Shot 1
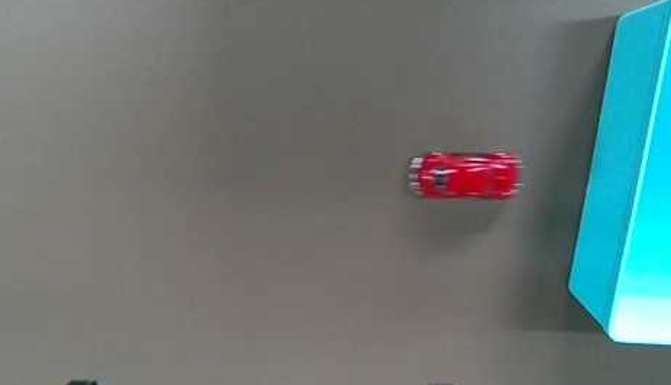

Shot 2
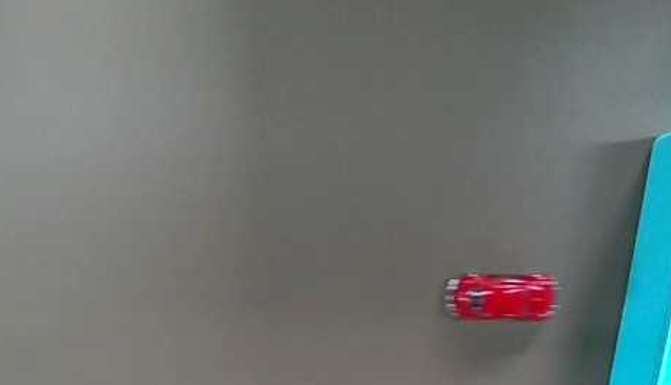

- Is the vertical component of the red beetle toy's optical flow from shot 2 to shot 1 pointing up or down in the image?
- Up.
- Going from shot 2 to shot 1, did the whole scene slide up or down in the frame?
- Up.
